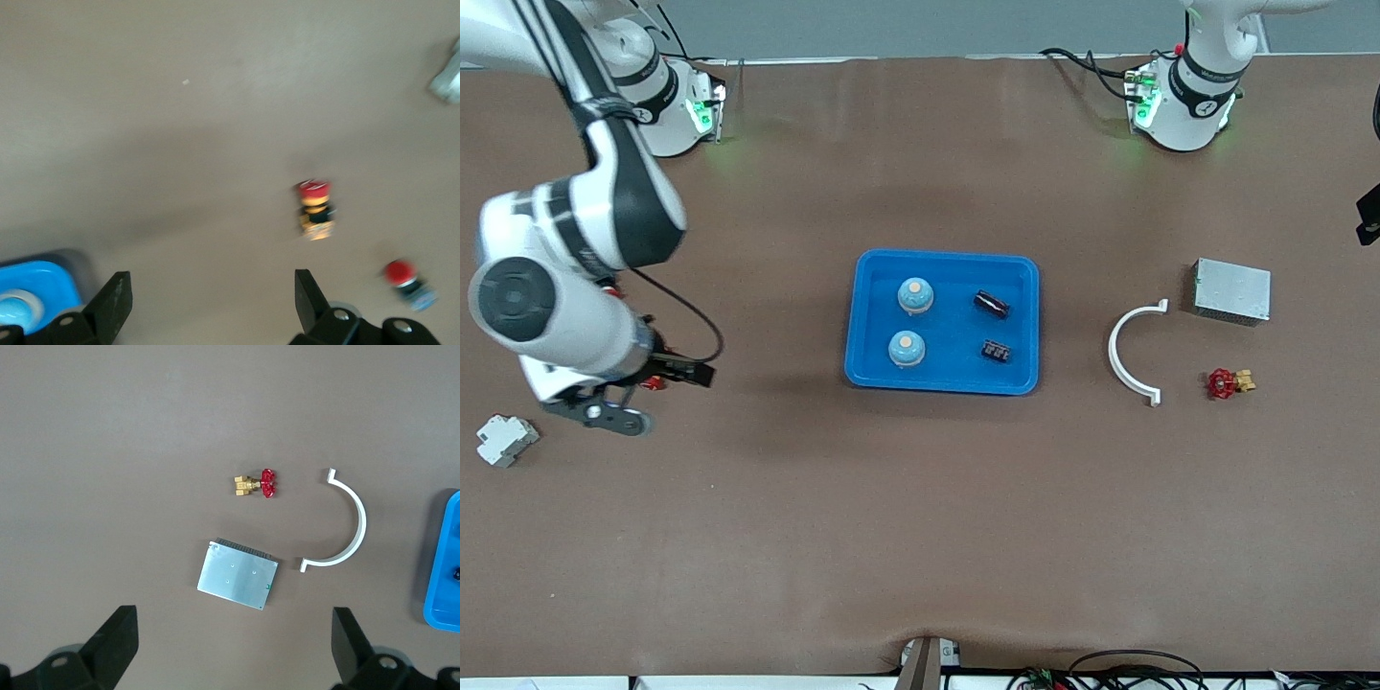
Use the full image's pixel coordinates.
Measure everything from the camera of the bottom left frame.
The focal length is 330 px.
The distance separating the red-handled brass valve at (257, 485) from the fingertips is 0.439m.
